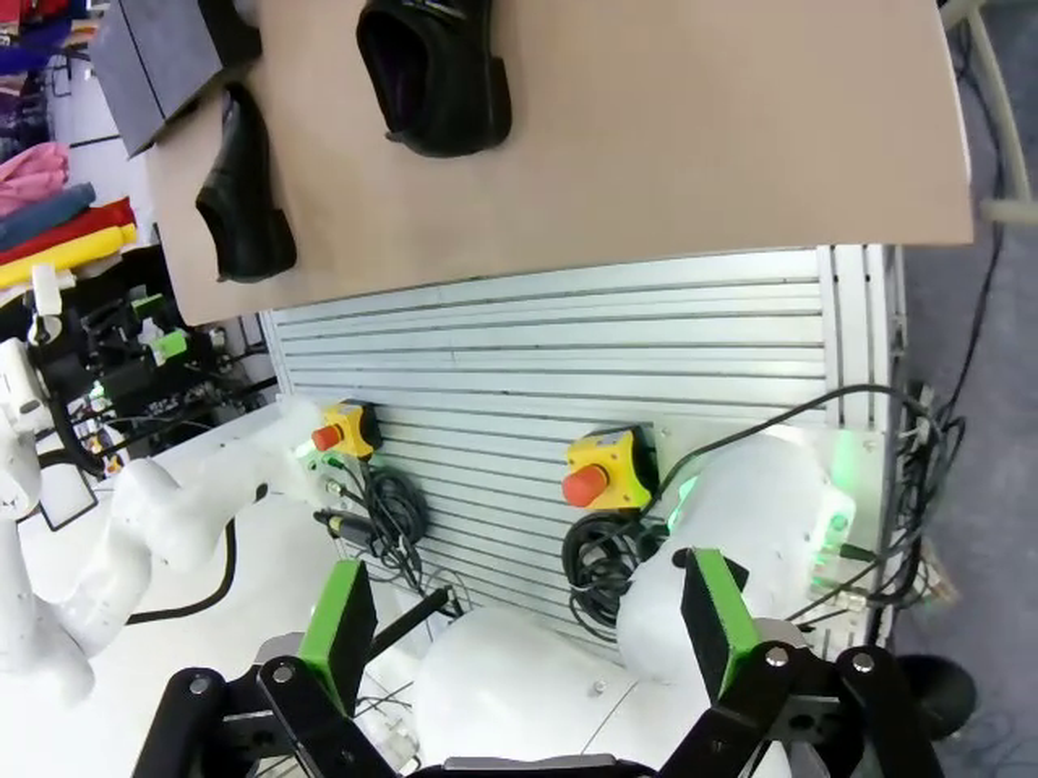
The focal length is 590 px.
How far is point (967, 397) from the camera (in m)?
0.985
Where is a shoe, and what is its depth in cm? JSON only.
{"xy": [441, 85], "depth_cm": 37.9}
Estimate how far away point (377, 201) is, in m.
0.570
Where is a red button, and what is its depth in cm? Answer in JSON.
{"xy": [581, 487], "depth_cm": 59.7}
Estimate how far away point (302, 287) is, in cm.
71.0
